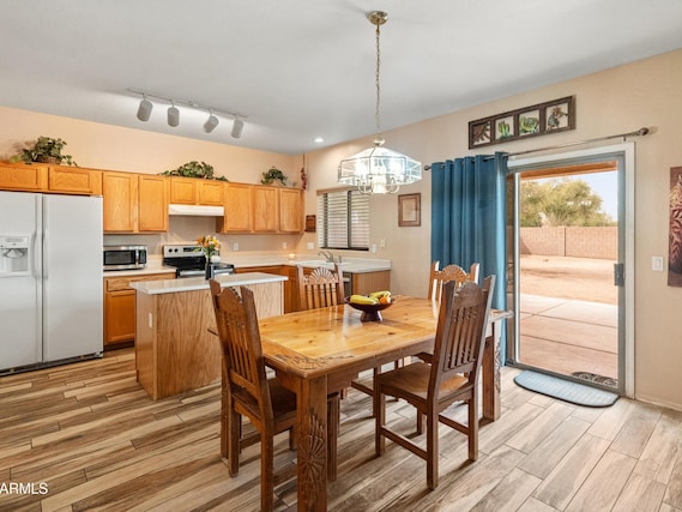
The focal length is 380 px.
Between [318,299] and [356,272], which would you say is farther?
[356,272]

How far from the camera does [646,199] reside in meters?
2.93

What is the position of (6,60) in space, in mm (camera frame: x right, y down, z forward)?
(-2624, -1533, 3026)

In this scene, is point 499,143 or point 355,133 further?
point 355,133

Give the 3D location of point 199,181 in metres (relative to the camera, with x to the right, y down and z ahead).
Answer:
(-1.92, -1.01, 5.22)

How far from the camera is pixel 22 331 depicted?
3620mm

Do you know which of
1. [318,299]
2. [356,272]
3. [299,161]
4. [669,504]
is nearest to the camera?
[669,504]

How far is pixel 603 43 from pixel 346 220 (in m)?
3.66

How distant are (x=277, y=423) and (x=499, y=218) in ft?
9.40

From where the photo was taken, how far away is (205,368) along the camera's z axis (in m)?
3.36

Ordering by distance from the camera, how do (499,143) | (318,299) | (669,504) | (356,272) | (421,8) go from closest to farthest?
1. (669,504)
2. (421,8)
3. (318,299)
4. (499,143)
5. (356,272)

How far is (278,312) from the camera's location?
386cm

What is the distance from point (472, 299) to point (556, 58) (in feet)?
7.10

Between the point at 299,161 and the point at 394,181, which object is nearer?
the point at 394,181

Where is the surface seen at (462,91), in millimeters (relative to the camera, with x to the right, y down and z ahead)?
(1145, -1552, 3597)

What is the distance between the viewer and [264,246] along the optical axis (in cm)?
630

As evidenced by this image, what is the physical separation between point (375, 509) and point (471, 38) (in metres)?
2.95

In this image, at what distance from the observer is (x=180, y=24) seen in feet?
8.24

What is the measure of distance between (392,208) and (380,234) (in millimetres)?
398

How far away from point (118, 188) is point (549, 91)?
4.72m

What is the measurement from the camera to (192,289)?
3.19 m

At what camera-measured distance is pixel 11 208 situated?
11.6 feet

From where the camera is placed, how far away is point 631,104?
2977 mm
